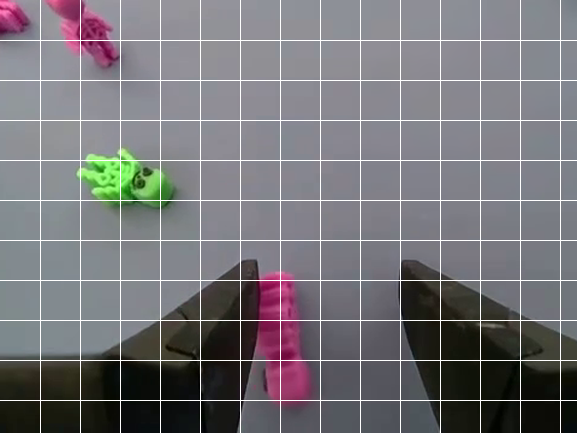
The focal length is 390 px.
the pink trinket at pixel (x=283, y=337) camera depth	0.107 metres.
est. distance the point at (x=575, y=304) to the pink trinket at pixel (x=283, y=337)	0.080 metres.
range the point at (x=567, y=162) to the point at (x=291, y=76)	0.101 metres.
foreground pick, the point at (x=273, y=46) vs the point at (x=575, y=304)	The point at (x=575, y=304).
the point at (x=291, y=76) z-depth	0.155 metres.
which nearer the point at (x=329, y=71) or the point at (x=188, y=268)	The point at (x=188, y=268).
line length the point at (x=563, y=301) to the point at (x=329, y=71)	0.110 metres.
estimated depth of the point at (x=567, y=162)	0.121 metres.
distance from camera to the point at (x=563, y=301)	0.105 metres.
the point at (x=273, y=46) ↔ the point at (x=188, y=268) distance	0.099 metres.
